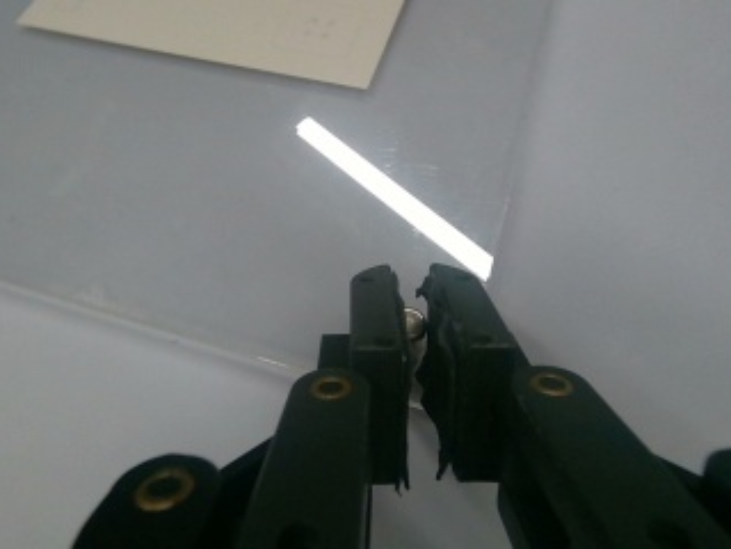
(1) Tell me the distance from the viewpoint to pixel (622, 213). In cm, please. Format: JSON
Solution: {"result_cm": 13.1}
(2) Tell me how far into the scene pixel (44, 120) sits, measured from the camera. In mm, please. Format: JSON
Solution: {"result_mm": 161}
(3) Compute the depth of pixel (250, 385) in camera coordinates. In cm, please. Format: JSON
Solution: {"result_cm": 12.0}
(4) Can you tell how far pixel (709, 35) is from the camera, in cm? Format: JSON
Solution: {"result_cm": 15.4}
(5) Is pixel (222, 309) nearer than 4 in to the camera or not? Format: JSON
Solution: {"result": false}
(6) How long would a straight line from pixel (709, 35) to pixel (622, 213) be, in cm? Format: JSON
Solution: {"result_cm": 7.5}
